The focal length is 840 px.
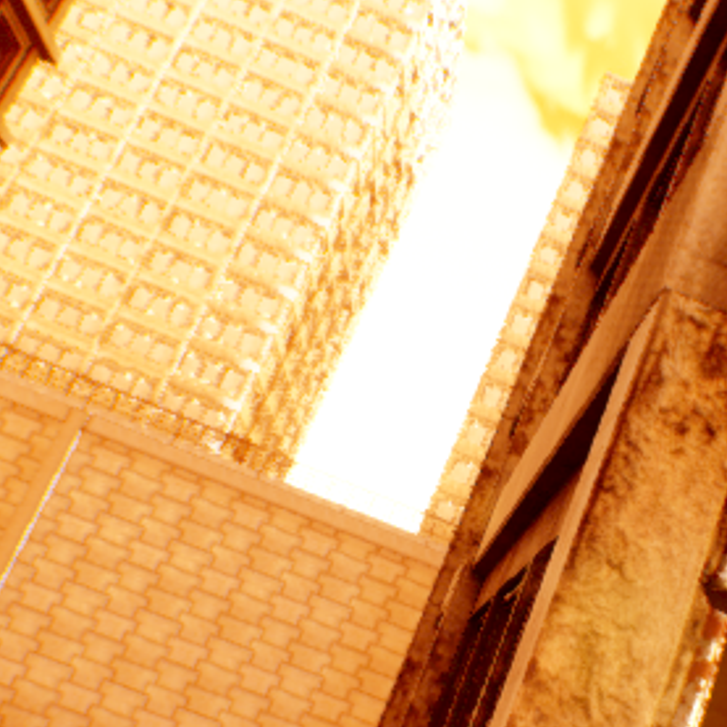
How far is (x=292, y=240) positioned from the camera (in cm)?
6455

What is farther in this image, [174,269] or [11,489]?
[174,269]

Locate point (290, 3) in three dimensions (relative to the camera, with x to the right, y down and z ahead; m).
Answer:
(-4.50, -25.83, 71.91)

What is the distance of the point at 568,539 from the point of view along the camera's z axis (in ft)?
6.73

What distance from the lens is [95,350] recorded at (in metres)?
61.1

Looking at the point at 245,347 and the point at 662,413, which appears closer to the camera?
the point at 662,413

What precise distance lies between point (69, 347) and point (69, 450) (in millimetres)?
14301

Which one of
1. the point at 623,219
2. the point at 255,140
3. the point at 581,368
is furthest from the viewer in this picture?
the point at 255,140

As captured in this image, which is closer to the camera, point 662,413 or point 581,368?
point 662,413

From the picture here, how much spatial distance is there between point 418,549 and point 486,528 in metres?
40.5

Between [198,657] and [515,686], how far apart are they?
46029 millimetres

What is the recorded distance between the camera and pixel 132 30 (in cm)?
7101

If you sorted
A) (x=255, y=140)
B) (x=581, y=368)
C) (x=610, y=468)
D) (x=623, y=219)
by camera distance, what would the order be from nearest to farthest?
1. (x=610, y=468)
2. (x=581, y=368)
3. (x=623, y=219)
4. (x=255, y=140)

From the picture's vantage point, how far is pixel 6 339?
6142cm

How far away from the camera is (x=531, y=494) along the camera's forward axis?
4214 millimetres

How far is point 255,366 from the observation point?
199ft

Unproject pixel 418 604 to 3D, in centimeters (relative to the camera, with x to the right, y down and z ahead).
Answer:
(309, 1349, 4519)

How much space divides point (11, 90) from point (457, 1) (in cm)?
6051

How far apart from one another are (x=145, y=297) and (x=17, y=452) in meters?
17.0

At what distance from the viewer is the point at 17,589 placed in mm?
46163

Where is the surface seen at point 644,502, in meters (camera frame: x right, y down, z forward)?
(0.70, 0.34, 1.98)

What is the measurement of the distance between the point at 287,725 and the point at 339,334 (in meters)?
44.6

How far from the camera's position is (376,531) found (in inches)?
1837
